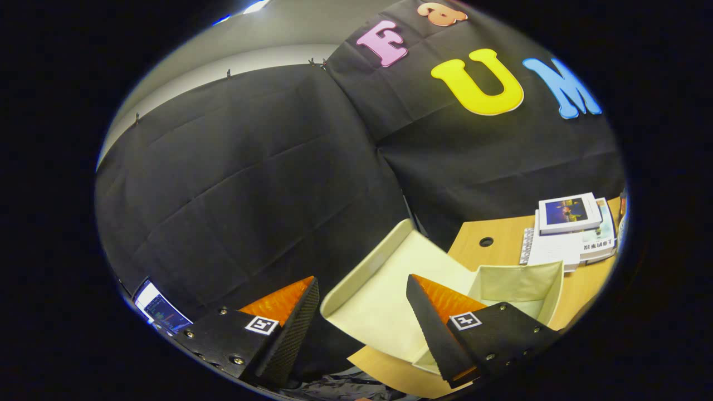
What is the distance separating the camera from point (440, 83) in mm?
536

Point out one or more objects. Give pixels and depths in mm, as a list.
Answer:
- tabletop (501, 250): 470 mm

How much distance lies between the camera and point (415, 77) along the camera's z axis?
1.923 feet

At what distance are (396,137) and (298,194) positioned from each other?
58.6cm

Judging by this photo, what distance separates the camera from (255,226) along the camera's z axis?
59.4 centimetres

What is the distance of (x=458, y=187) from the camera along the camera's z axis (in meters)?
0.782

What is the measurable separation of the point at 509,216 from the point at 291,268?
97.9 centimetres

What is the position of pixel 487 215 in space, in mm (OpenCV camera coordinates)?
(600, 45, 728)

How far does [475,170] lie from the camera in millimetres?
671

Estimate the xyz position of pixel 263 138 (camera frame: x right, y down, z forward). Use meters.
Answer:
(-0.403, -0.324, 0.627)

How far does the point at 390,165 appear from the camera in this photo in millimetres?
1008

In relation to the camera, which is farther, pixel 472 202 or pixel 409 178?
pixel 409 178

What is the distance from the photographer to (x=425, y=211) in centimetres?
101.7

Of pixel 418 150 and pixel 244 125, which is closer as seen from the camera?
pixel 244 125

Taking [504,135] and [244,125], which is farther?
[244,125]

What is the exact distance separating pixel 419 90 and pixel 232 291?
1227mm

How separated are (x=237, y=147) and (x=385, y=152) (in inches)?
29.86

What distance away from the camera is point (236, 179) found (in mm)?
563
